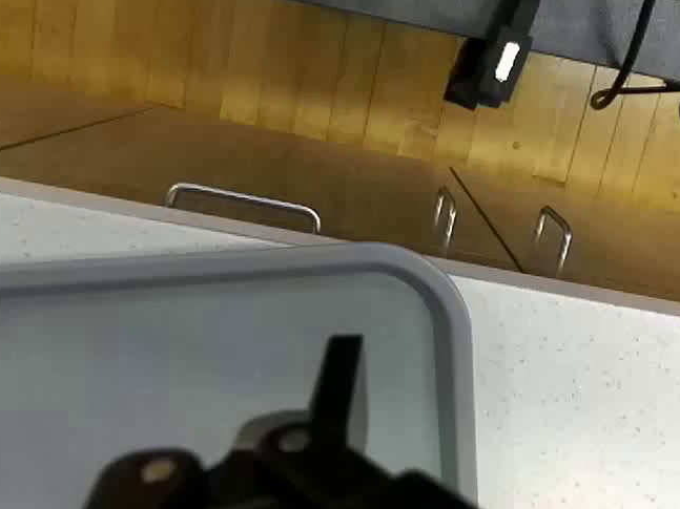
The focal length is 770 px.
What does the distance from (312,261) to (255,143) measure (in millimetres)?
487

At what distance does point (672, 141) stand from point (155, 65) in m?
0.828

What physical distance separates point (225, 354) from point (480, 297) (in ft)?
0.480

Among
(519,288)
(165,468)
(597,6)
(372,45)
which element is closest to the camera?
(165,468)

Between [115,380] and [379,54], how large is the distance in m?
0.876

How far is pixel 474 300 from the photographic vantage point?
43.0cm

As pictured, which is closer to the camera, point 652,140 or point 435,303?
point 435,303

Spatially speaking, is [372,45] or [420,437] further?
[372,45]

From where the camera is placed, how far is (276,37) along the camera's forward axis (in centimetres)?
121.1

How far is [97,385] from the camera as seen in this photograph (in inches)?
17.54

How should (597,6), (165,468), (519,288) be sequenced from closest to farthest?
(165,468) < (597,6) < (519,288)

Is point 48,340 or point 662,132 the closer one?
point 48,340

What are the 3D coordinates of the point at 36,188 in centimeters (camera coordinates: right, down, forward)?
(-15.7, -3.4, 42.6)

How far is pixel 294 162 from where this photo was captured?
78.8 centimetres

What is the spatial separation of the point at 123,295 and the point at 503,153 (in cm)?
92.1

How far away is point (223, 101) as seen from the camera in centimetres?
123.8

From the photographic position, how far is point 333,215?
22.85 inches

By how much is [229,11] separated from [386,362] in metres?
0.899

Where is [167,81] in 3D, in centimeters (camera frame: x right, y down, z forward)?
(-26.0, -26.5, 123.0)

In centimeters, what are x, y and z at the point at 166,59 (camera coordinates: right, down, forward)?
(-25.9, -29.6, 122.3)

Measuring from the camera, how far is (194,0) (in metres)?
1.201

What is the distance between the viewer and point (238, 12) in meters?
1.203

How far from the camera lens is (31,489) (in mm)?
462
